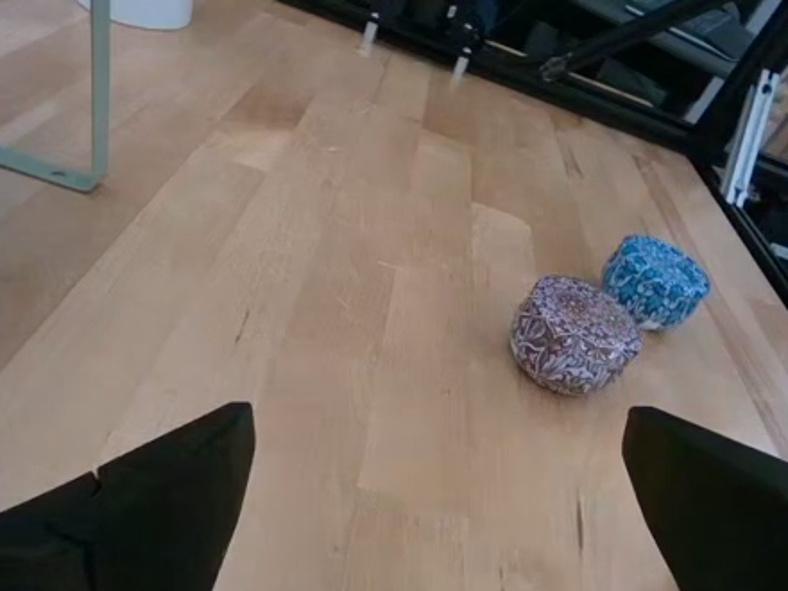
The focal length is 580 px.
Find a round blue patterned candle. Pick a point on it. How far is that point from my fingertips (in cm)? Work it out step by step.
Where the fingertips would meet: pixel (436, 429), depth: about 11.0 cm
Round blue patterned candle: pixel (654, 278), depth: about 36.7 cm
Forward = object depth - fingertip depth = 36.7 - 11.0 = 25.7 cm
Right of the fingertips: about 16.2 cm
Down from the fingertips: about -5.1 cm
Straight-line distance = sqrt(forward^2 + right^2 + down^2) = sqrt(25.7^2 + 16.2^2 + (-5.1)^2) = 30.8 cm
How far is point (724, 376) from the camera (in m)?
0.379
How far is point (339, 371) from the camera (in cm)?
27.3
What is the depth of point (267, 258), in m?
0.316
